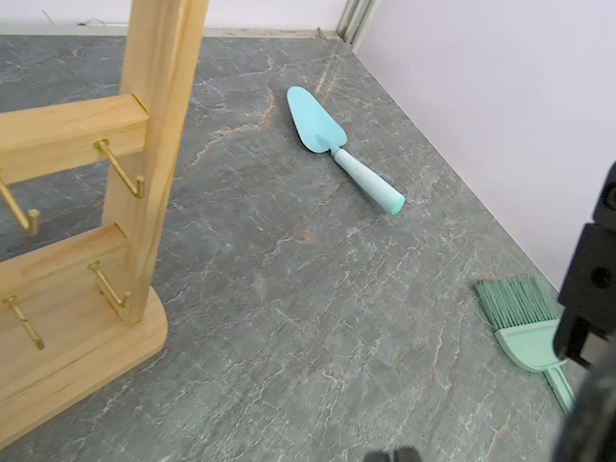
Prompt: In three-dimensional space, how far apart are the point at (113, 216) and the point at (71, 145) (centimetres)?
Response: about 8.5cm

Prompt: Distance of the point at (113, 216) from camera < 60cm? Return a boolean.
Response: true

Prompt: Of the two, the point at (225, 102) and the point at (329, 93), which one is farther back?
Response: the point at (329, 93)

